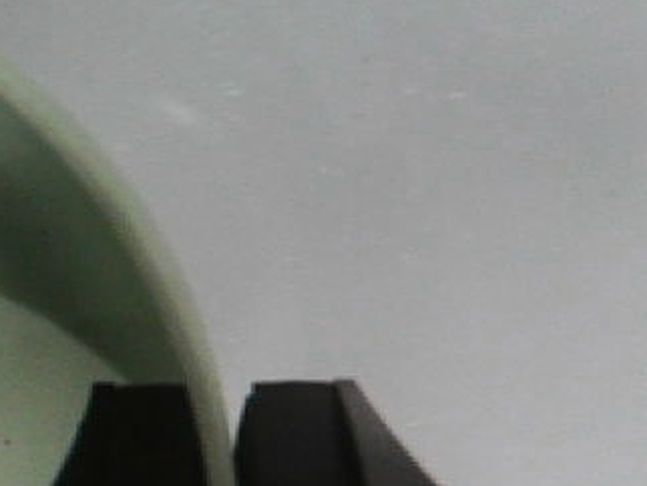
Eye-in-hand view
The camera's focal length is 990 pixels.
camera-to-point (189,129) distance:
204mm
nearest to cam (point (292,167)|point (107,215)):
point (107,215)
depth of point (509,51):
204mm
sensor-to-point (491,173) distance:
205mm
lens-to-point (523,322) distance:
207mm
